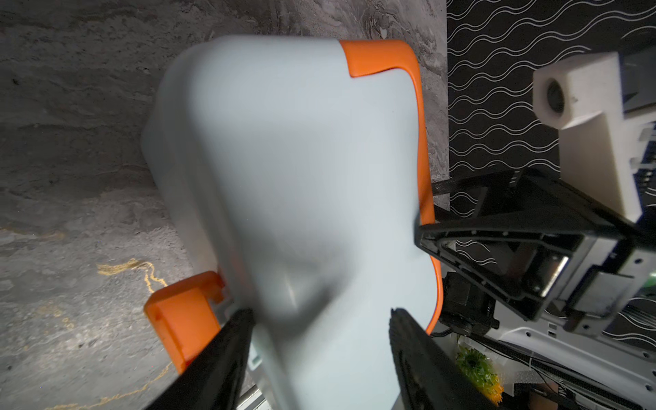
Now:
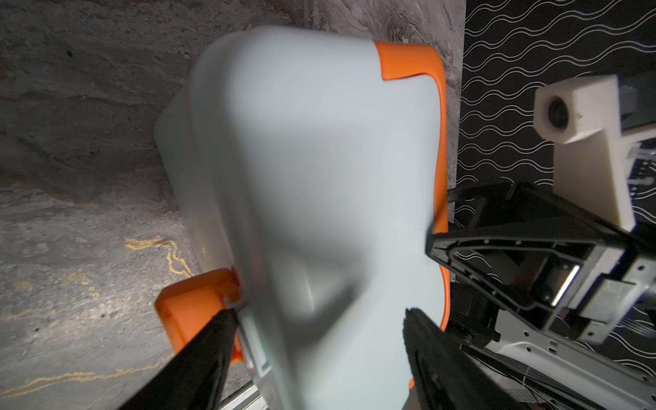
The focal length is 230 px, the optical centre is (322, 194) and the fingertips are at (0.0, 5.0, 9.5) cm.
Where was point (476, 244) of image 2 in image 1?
[463, 235]
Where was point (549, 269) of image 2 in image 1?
[540, 259]
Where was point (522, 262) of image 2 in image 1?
[515, 252]
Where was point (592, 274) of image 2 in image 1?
[583, 266]
